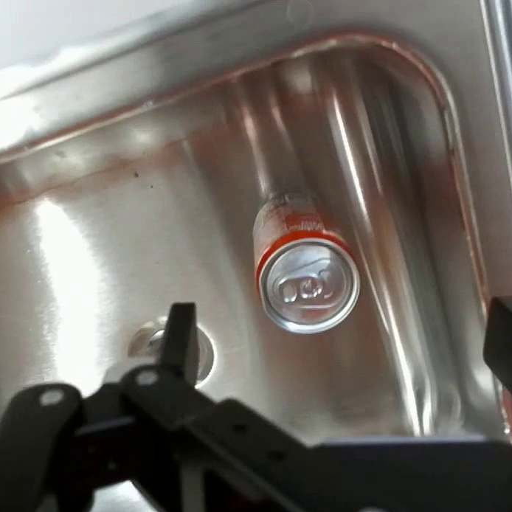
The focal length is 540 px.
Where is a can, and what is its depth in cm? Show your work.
Location: (305, 268)
Edges: (255, 278), (346, 247)
Apparent size = √((346 - 255)² + (278 - 247)²) = 96 px
Real size ≈ 4.9 cm
Distance from the camera = focal length · real size / apparent size = 540 · 4.9 / 96 = 27.6 cm
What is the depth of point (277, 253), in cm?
27.5
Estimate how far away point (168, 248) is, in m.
0.372
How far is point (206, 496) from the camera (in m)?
0.101
